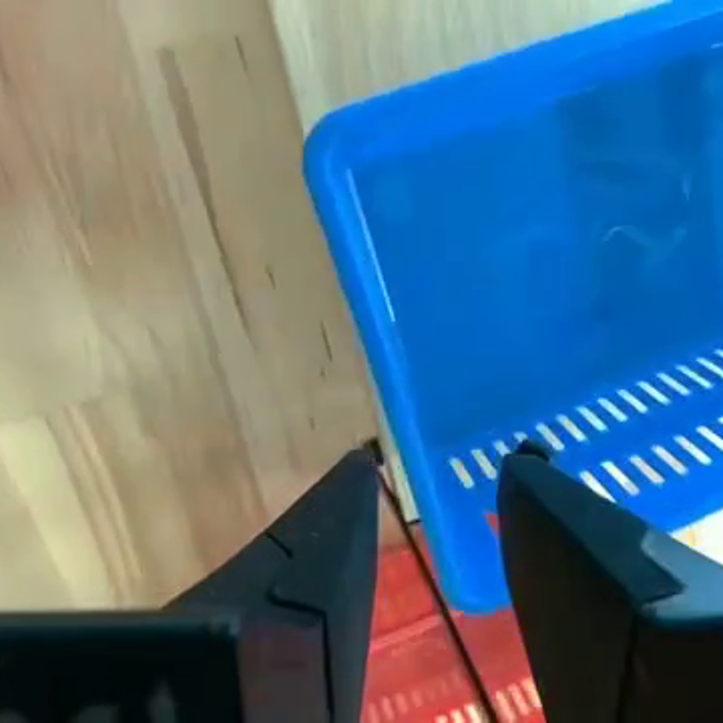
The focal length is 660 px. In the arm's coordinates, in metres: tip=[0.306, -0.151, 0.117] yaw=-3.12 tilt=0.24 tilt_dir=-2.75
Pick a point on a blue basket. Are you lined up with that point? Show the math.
Blue basket: pixel (659, 217)
Spot straight below the gripper: (401, 419)
Offset right in the picture ≈ 0.097 m
Offset up in the picture ≈ 0.037 m
Picture right, in the arm's axes = (cos(yaw), sin(yaw)) = (cos(-3.12), sin(-3.12)) = (-1.000, -0.022)
Picture up, in the arm's axes = (-sin(yaw), cos(yaw)) = (0.022, -1.000)
Move = offset right × picture right + offset up × picture up = 0.097 × (-1.000, -0.022) + 0.037 × (0.022, -1.000) = (-0.096, -0.039) m
Target = tip + move = (0.306, -0.151) + (-0.096, -0.039) = (0.210, -0.190) m
Length of the move = √((-0.096)² + (-0.039)²) = 0.104 m
Lined up (within 0.02 m)? 0.104 ≥ 0.02, so no
